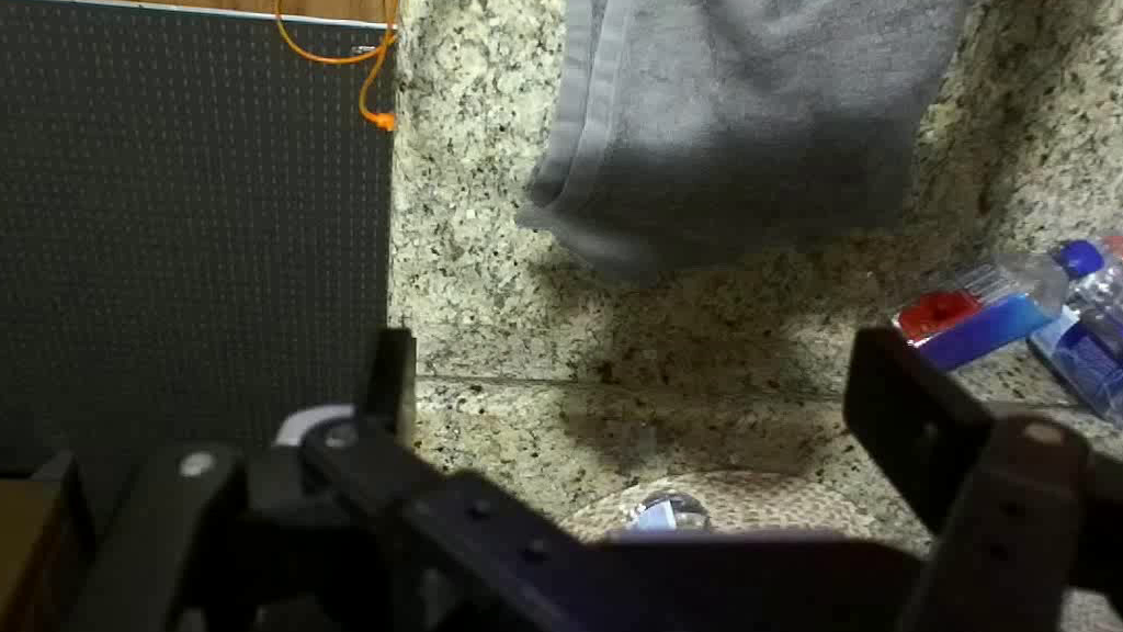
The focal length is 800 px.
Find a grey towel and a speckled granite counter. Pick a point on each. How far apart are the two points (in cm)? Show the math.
Grey towel: pixel (745, 94), depth ≈ 62.4 cm
Speckled granite counter: pixel (481, 267), depth ≈ 71.4 cm
Difference across the image ≈ 24.4 cm
Depth difference = 71.4 − 62.4 = 9.0 cm
Distance = √(difference across the image² + depth difference²) = √(24.4² + 9.0²) = 26.0 cm
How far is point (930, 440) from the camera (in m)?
0.131
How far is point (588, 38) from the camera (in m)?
0.596
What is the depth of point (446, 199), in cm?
67.3
